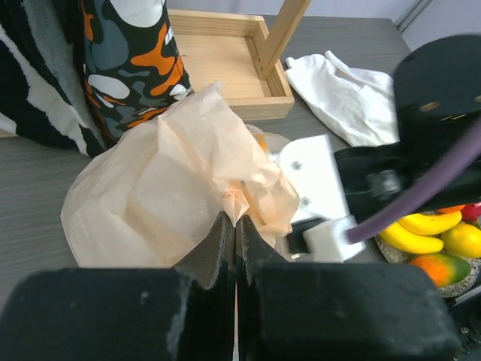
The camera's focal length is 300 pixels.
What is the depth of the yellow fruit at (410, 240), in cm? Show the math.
True size ≈ 3.3 cm
Edges: (407, 251), (413, 234)
Size in the image = √((413 − 407)² + (251 − 234)²) = 18 px
Distance from the camera = focal length × true size / size in the image = 300 × 3.3 / 18 = 55.0 cm
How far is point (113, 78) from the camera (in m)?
0.251
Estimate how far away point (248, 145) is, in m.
0.155
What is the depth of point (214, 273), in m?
0.074
